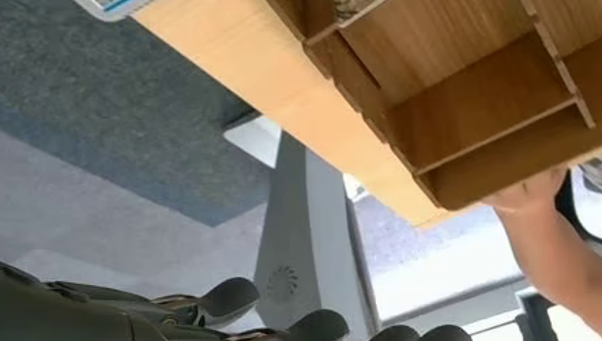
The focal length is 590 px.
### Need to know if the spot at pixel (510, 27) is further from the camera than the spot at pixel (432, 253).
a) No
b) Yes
a) No

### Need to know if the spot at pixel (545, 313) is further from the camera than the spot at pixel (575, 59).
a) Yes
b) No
a) Yes

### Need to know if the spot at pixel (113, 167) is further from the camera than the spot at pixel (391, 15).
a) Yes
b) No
a) Yes

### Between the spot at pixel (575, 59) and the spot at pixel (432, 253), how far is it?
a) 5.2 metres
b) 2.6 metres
b) 2.6 metres

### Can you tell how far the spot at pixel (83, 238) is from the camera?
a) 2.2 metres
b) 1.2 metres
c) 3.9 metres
a) 2.2 metres

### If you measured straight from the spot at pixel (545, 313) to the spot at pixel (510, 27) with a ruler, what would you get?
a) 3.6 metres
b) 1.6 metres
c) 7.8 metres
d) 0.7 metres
a) 3.6 metres

